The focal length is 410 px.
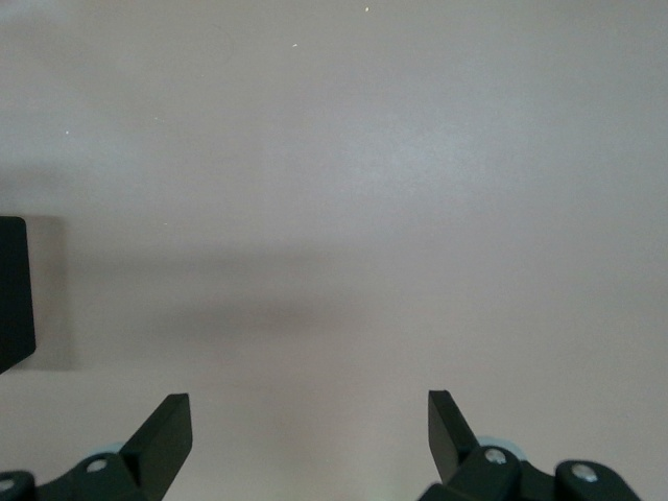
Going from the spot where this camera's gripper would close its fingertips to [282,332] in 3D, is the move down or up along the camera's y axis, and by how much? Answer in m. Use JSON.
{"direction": "down", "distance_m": 0.068}

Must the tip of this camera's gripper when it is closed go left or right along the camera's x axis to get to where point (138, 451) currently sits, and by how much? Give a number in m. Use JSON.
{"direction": "left", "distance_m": 0.046}

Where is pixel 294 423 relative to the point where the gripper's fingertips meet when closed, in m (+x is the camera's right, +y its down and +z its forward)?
(-0.058, 0.222, 0.499)

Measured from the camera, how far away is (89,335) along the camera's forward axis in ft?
2.154

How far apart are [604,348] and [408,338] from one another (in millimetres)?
305

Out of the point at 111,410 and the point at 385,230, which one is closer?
the point at 385,230

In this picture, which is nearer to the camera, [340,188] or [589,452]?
[340,188]

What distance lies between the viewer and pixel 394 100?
0.586 m

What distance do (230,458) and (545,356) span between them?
1.777 ft

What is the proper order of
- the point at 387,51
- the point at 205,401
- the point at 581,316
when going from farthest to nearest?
the point at 205,401
the point at 581,316
the point at 387,51

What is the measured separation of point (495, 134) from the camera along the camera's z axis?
587 mm

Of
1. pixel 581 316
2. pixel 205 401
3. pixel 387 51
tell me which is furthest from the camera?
pixel 205 401

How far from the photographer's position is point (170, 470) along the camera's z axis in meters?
0.129

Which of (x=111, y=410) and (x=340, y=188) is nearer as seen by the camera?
(x=340, y=188)

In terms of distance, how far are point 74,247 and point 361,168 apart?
0.470 metres

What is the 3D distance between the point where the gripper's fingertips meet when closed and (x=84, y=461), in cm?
8.0

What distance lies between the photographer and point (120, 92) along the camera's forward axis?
1.966 ft

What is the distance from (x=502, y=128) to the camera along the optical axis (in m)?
0.585

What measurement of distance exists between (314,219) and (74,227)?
1.248 ft

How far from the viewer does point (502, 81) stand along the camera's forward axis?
22.69 inches

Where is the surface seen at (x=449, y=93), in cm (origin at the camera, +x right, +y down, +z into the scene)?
(16.3, -23.0, 58.2)

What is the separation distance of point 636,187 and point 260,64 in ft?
1.904

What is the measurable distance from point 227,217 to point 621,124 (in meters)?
0.596

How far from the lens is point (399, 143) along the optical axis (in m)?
0.594

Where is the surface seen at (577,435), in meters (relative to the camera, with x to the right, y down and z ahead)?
(0.389, 0.296, 0.645)

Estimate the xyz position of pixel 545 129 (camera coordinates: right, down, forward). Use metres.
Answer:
(0.303, -0.178, 0.583)

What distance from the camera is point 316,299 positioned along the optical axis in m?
0.632
